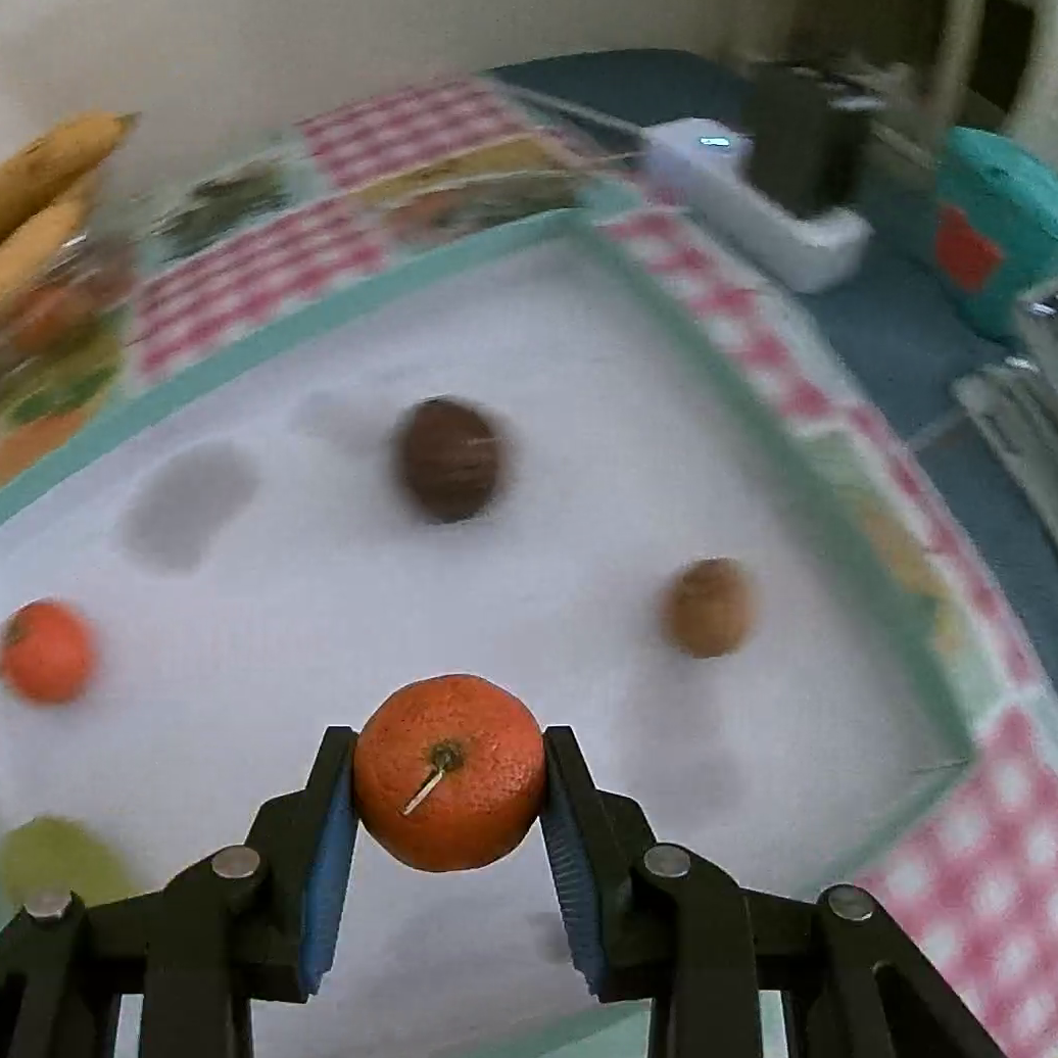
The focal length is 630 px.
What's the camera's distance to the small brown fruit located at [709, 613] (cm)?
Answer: 14.9
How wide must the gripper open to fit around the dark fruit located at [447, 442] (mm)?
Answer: 30
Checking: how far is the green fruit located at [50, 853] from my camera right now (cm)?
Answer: 13.8
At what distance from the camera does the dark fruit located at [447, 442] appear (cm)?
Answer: 17.1
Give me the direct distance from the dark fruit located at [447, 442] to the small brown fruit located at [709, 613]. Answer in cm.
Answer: 8.4
